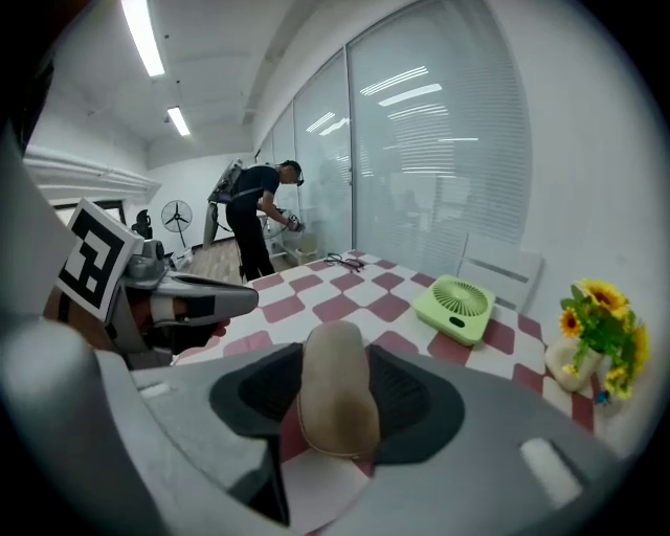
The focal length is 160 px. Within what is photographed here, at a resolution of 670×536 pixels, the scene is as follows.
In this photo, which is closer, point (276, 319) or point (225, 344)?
point (225, 344)

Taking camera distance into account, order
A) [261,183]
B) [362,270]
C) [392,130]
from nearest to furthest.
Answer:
[362,270] < [392,130] < [261,183]

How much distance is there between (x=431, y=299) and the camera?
267 millimetres

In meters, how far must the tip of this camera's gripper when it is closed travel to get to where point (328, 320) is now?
0.17

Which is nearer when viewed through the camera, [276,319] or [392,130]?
[276,319]

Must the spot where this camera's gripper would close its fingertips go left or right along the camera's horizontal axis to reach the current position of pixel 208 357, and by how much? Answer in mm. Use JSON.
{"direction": "left", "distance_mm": 198}

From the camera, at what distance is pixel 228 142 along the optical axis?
120.73 inches

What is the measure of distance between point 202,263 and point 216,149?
3.07m

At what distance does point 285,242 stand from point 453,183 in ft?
9.36

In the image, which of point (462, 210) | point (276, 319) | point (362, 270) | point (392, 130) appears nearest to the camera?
point (276, 319)

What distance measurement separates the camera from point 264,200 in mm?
1152

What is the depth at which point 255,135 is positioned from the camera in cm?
299.9

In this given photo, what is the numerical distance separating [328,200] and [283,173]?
0.50 m

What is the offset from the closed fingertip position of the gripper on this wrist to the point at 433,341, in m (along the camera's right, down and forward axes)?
(0.162, 0.064, 0.109)

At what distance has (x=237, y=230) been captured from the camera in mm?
1207

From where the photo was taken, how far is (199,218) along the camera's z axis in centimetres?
339.7

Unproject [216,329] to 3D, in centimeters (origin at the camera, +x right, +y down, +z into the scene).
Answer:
(-13.6, 6.9, 14.8)

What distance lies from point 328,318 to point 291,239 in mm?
2542

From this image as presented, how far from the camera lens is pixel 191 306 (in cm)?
9.8

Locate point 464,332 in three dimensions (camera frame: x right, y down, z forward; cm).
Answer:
(19.3, 9.7, 19.1)

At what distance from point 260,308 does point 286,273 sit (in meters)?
0.16

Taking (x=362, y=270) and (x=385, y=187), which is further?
(x=385, y=187)

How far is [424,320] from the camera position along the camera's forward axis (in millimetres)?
253

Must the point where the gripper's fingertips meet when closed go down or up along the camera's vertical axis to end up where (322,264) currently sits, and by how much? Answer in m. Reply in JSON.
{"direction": "up", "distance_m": 0.066}

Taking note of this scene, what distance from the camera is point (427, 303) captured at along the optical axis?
263 millimetres

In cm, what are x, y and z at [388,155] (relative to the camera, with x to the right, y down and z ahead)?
(32.6, -69.8, 82.9)

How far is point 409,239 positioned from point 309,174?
1.34m
